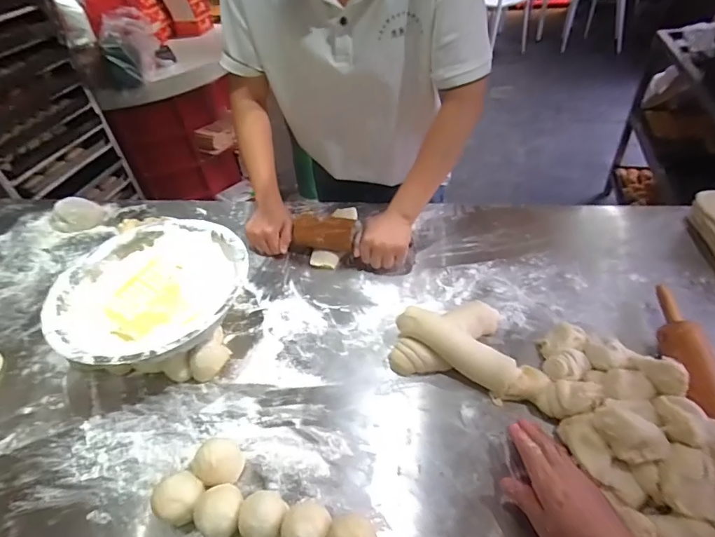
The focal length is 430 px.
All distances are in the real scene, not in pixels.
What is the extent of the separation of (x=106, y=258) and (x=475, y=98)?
672 millimetres

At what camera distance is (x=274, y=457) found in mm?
556

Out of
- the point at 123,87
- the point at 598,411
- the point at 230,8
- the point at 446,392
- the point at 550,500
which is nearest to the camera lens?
the point at 550,500

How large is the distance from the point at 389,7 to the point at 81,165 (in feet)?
4.961

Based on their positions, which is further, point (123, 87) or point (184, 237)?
point (123, 87)

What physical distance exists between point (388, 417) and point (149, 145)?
1.744 m

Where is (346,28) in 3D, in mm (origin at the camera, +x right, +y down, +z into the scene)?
(-17, -398, 716)

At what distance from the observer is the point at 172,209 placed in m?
1.023

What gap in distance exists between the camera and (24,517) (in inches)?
20.58

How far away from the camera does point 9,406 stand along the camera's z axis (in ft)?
2.145

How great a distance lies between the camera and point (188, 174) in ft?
6.612

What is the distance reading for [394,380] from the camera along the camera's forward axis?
0.623m

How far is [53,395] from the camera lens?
0.659 m

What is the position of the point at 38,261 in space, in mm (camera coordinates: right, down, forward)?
(-673, -15, 908)

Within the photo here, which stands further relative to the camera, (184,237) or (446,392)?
(184,237)

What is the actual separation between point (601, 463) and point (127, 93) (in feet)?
6.268

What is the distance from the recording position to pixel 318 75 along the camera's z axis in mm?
781

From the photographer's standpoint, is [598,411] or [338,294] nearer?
[598,411]

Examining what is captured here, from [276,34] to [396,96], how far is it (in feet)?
0.773

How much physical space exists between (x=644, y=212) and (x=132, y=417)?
3.148ft

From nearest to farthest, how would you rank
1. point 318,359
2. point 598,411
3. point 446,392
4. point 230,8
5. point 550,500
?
point 550,500 < point 598,411 < point 446,392 < point 318,359 < point 230,8

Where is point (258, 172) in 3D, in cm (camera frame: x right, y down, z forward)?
(-19.6, -19.1, 85.4)

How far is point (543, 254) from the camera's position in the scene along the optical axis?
783mm
